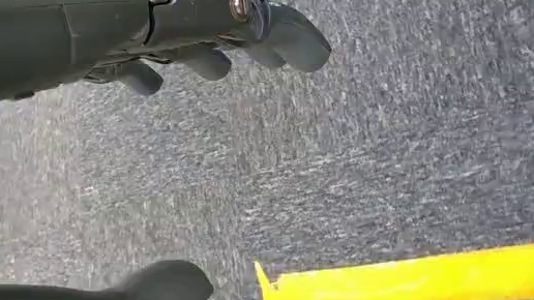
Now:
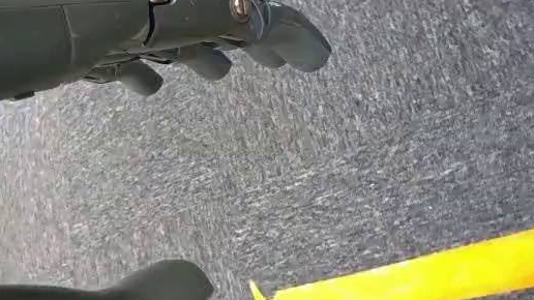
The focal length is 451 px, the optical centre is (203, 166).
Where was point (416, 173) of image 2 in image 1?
[435, 171]
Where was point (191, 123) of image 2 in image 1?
[210, 97]
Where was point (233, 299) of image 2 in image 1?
[237, 277]
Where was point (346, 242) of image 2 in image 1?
[355, 233]
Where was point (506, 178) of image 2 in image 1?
[529, 186]
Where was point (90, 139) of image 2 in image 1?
[107, 103]
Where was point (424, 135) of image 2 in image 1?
[448, 133]
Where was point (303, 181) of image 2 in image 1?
[318, 168]
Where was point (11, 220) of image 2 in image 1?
[24, 177]
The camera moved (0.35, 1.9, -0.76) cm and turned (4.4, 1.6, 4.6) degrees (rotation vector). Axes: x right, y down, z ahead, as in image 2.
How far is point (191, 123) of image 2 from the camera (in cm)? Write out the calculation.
Match in image 1: (210, 97)
Lens distortion: small
With the camera's turn undone = (210, 97) rotated by (-4.4, -1.6, -4.6) degrees = (193, 132)
Parallax in y = 132 - 123 = 9 px, too small to triangulate
Depth: about 90.6 cm
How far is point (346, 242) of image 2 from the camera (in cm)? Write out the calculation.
Match in image 1: (355, 233)
Lens distortion: small
With the camera's turn undone = (355, 233) rotated by (-4.4, -1.6, -4.6) degrees = (349, 256)
Parallax in y = 256 - 242 = 14 px
Pixels from centre = 256 - 166 = 90 px
Depth = (focal length * move down - pixels from centre * move ahead) / parallax = (451 * 1.9 - 90 * (-0.76)) / 14 = (856.9 - (-68.4)) / 14 = 925.3 / 14 = 66.1 cm
